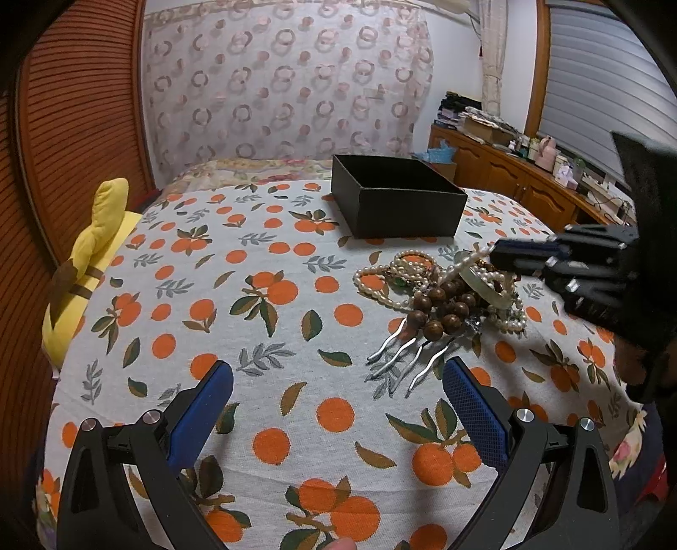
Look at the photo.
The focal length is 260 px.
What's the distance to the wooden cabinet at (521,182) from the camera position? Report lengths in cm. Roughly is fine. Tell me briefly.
120 cm or so.
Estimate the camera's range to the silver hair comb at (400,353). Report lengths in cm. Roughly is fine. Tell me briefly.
17 cm, roughly.
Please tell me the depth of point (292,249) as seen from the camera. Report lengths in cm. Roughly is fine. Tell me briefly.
Close to 24 cm.
